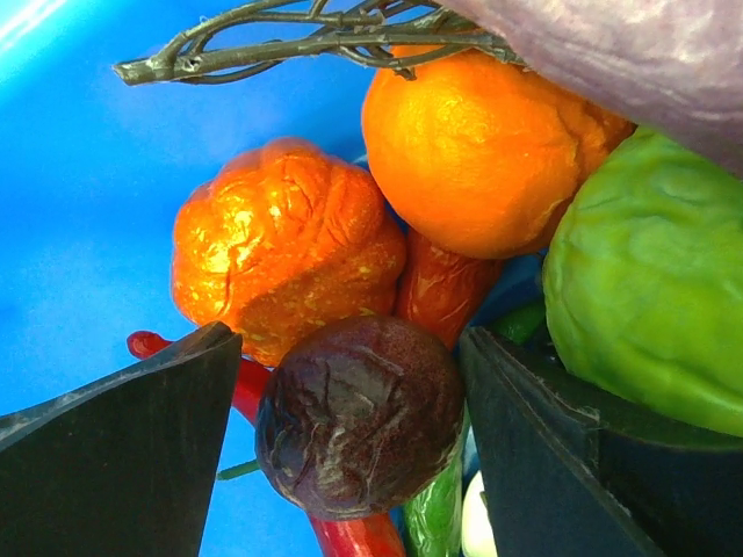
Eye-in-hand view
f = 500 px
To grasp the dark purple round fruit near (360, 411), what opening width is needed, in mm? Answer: I'd put it at 57mm.
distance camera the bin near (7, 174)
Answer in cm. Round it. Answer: Roughly 12cm from the viewpoint.
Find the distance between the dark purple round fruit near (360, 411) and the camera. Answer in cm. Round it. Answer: The depth is 12cm.
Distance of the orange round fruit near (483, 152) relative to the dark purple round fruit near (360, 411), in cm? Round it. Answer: Just about 7cm.
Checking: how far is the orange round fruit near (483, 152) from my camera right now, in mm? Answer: Estimated at 111mm.
